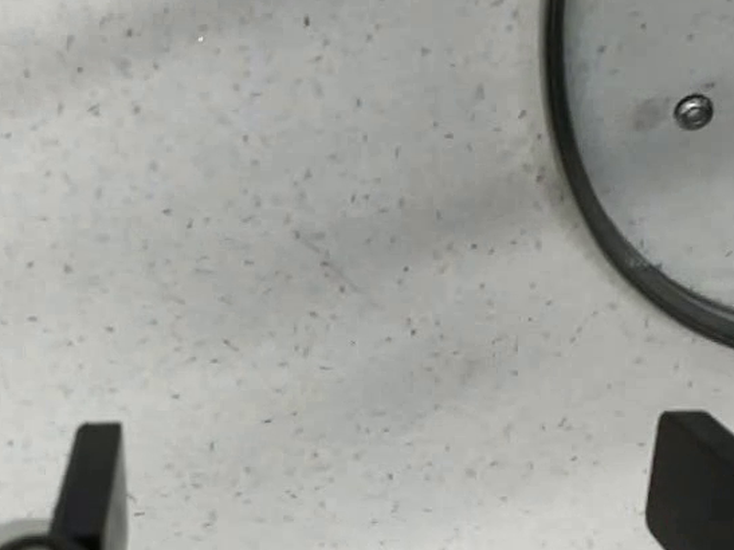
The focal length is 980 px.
Q1. Looking at this photo, is the surface at (x=530, y=364) or the surface at (x=70, y=357) farther from where the picture was taken?
A1. surface at (x=530, y=364)

Q2. what depth is the surface at (x=470, y=176) at
Measure in mm.
A2. 318

Q3. Depth estimate for the surface at (x=57, y=169), please. Measure in mm.
A3. 281

Q4. camera to the surface at (x=667, y=180) distance pls
Measure in mm.
A4. 338

Q5. Give the 3D distance separating the surface at (x=57, y=169) and the surface at (x=70, y=357). Measure in mm.
A5. 65

Q6. Range to the surface at (x=643, y=231)? Measure in mm.
A6. 345

